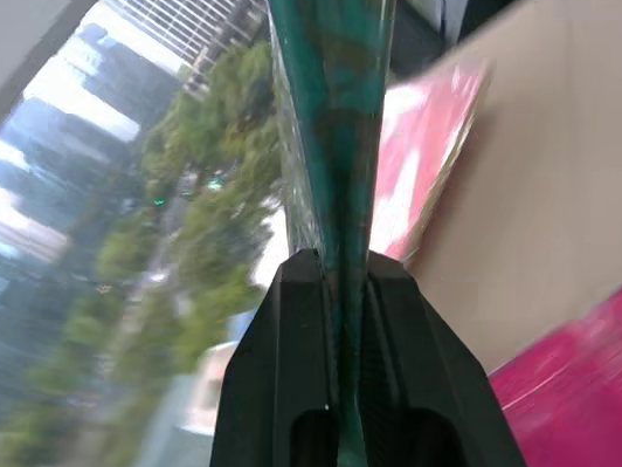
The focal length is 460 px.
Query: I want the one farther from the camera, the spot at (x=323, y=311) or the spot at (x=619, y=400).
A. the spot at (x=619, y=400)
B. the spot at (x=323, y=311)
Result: A. the spot at (x=619, y=400)
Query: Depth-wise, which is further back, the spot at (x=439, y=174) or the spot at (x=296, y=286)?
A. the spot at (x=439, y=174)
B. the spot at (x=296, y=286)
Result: A. the spot at (x=439, y=174)
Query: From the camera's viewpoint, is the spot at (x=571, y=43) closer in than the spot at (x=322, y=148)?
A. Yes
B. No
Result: B. No
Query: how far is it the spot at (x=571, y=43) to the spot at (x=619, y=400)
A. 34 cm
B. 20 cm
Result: A. 34 cm
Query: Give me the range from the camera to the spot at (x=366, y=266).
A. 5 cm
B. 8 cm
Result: B. 8 cm
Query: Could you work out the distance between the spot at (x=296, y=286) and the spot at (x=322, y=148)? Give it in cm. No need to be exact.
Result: 2 cm.
